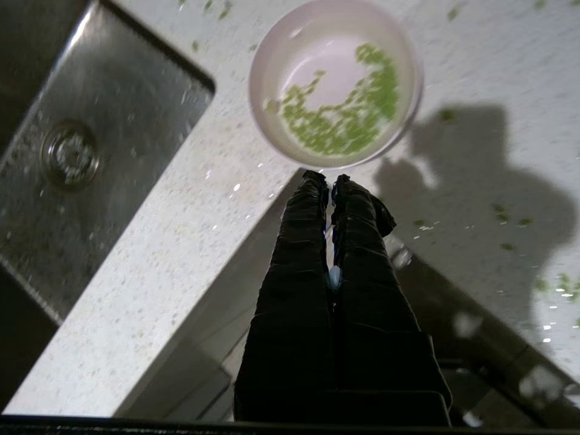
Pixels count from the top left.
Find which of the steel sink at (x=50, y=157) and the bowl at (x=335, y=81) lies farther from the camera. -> steel sink
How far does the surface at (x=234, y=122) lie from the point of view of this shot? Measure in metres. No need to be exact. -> 0.34
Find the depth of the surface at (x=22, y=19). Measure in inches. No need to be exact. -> 21
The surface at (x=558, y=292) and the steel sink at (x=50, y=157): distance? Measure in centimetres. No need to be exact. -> 70
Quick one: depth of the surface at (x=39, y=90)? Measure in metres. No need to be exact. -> 0.63
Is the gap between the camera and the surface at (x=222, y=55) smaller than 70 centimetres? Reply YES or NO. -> YES
